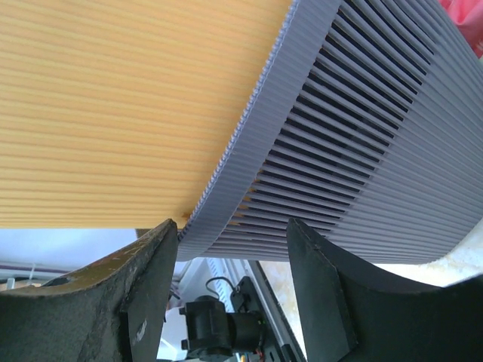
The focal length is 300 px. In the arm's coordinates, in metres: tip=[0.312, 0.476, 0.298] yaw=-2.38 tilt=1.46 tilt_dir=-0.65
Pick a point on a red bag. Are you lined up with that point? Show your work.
Red bag: at (465, 13)
Where the gripper would land if lowered straight down: (234, 223)
Offset right in the picture ≈ 0.106 m
Offset up in the picture ≈ 0.232 m
Picture right, in the arm's axes = (cos(yaw), sin(yaw)) = (cos(-2.38), sin(-2.38)) = (-0.724, -0.690)
Picture up, in the arm's axes = (-sin(yaw), cos(yaw)) = (0.690, -0.724)
Move = offset right × picture right + offset up × picture up = 0.106 × (-0.724, -0.690) + 0.232 × (0.690, -0.724) = (0.083, -0.241) m
Target = tip + move = (0.312, 0.476) + (0.083, -0.241) = (0.395, 0.235) m
Length of the move = √(0.083² + (-0.241)²) = 0.255 m
Lined up (within 0.02 m)? 0.255 ≥ 0.02, so no
